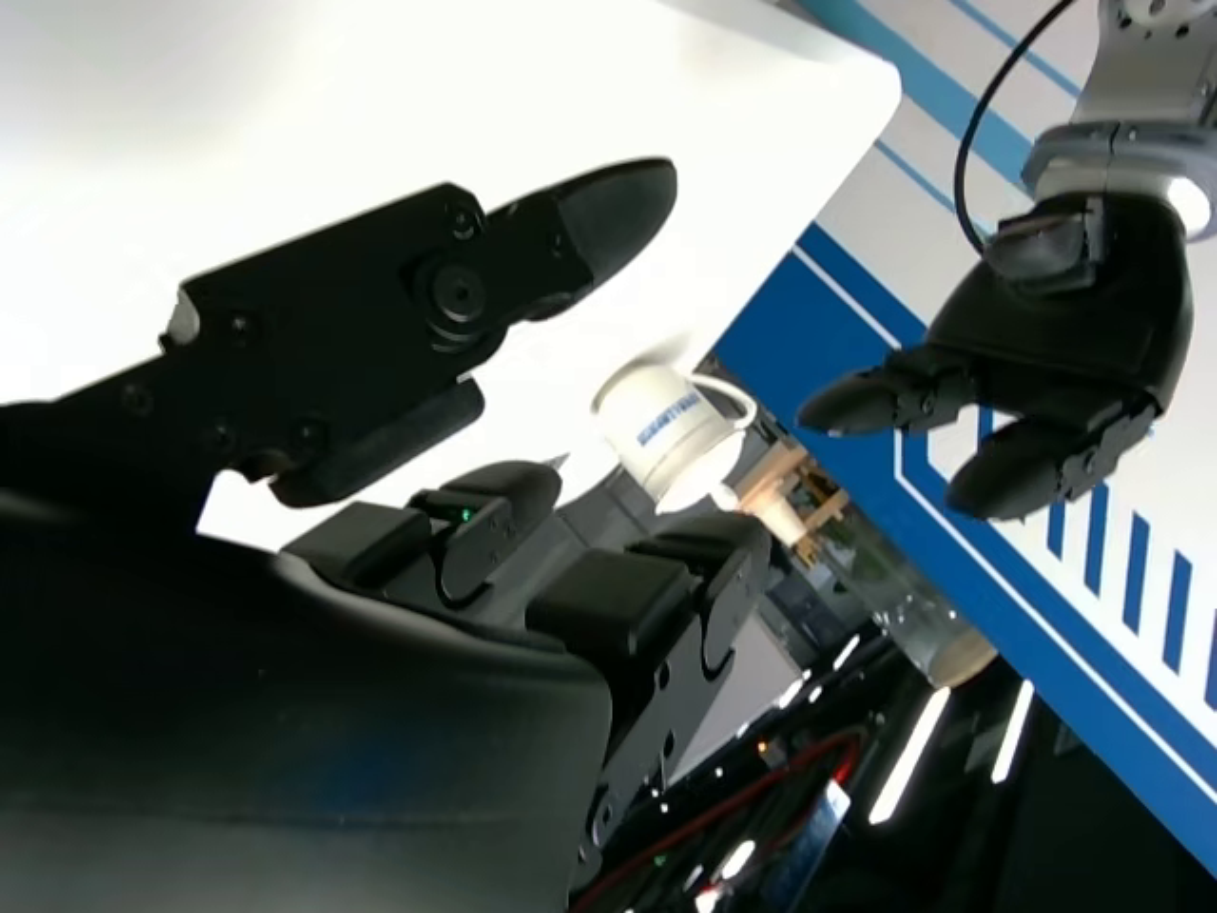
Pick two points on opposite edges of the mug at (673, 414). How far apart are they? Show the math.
Physical size ≈ 10.7 cm
Edge pixels: (638, 365), (721, 479)
Apparent size = √((721 - 638)² + (479 - 365)²) = 141 px
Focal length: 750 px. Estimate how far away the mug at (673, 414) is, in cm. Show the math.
Depth = focal length × physical size / apparent size = 750 × 10.7 / 141 = 56.9 cm
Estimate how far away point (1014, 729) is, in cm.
351.3
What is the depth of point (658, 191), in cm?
10.8
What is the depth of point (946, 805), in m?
3.599
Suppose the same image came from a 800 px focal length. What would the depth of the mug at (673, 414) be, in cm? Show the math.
Depth = focal length × physical size / apparent size = 800 × 10.7 / 141 = 60.7 cm
